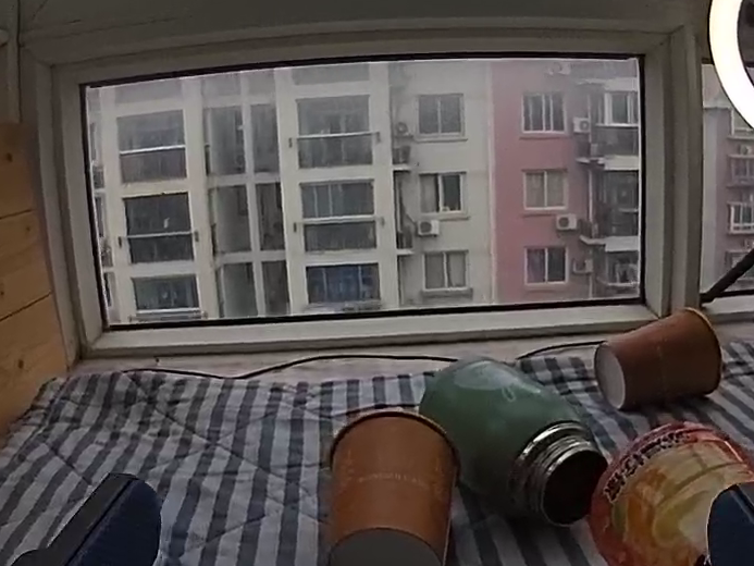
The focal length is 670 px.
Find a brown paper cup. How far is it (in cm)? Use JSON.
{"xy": [392, 460], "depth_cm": 32.4}
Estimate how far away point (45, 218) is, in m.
0.634
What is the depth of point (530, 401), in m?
0.374
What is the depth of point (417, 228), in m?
0.750
